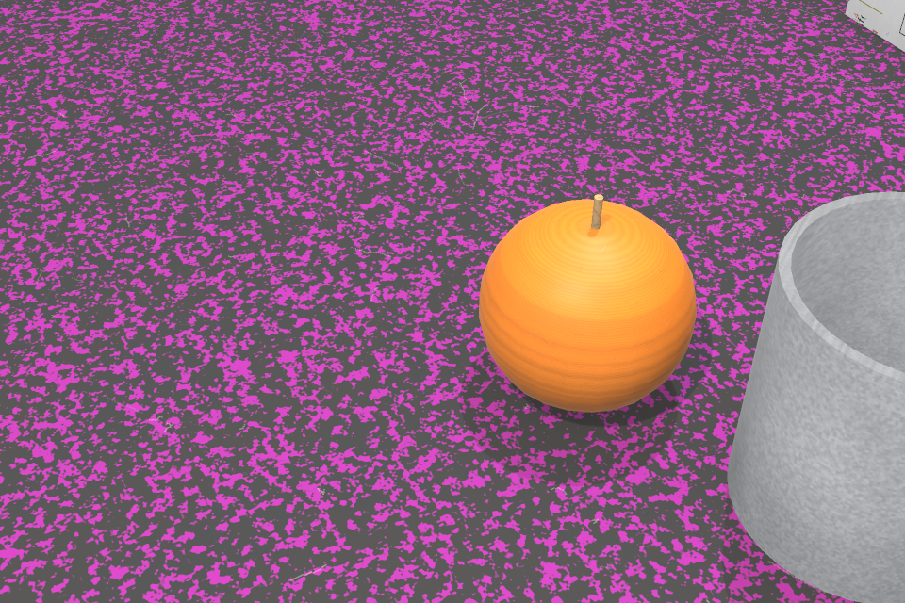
Looking through the camera, the spot at pixel (869, 536) is about 11.8 inches away.
Between the spot at pixel (635, 38) and the spot at pixel (559, 369), the more distant from the lens is the spot at pixel (635, 38).
Measured from the camera, the spot at pixel (849, 339) is 13.8 inches away.
The extra depth of the spot at pixel (839, 56) over the spot at pixel (611, 232) is 7.4 inches.
